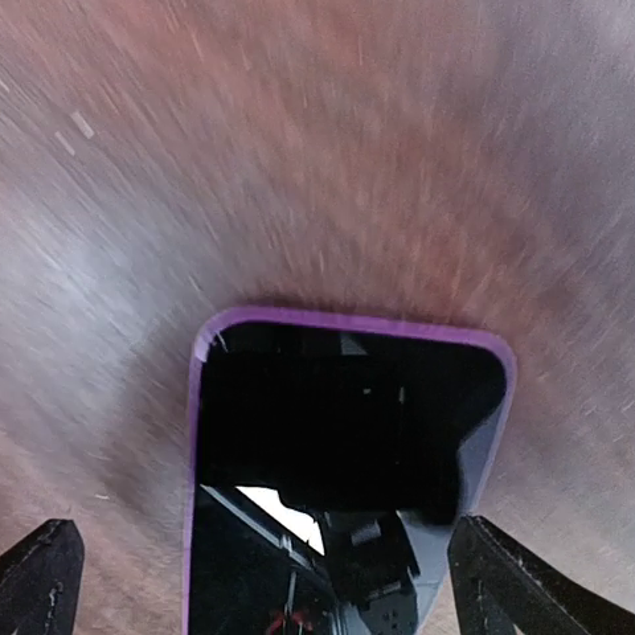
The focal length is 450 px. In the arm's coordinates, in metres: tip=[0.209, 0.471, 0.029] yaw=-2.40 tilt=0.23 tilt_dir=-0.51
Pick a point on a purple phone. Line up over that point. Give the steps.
Purple phone: at (348, 430)
Spot straight below the gripper: (270, 514)
Gap right in the image: about 0.018 m
Gap up in the image: about 0.024 m
Image right, in the arm's axes = (cos(yaw), sin(yaw)) = (cos(-2.40), sin(-2.40)) = (-0.737, -0.675)
Image up, in the arm's axes = (-sin(yaw), cos(yaw)) = (0.675, -0.737)
Move = gap right * image right + gap up * image up = 0.018 * (-0.737, -0.675) + 0.024 * (0.675, -0.737) = (0.003, -0.030) m
Goal = tip + move = (0.209, 0.471) + (0.003, -0.030) = (0.212, 0.441) m
Distance to move = sqrt(0.003^2 + (-0.030)^2) = 0.030 m
Lined up before the move (within 0.02 m)? 0.030 >= 0.02, so no
